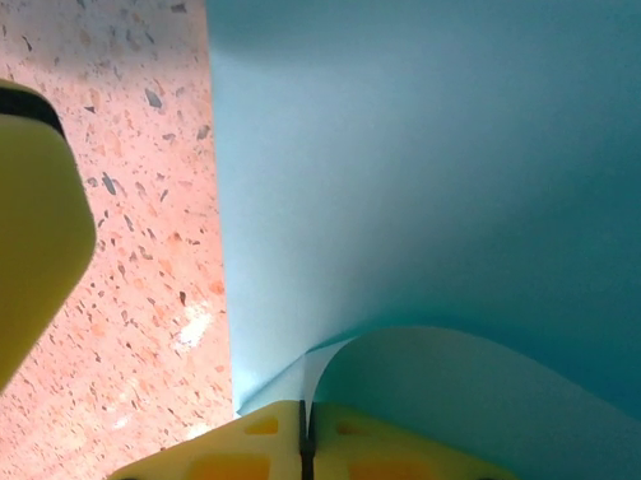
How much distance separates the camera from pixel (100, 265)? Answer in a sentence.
I'd say 12.2 centimeters.
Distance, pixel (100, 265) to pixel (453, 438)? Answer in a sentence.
The distance is about 9.1 centimeters.
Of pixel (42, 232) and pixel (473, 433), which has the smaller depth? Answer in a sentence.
It looks like pixel (42, 232) is nearer.
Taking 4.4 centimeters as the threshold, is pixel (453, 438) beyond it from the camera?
Yes
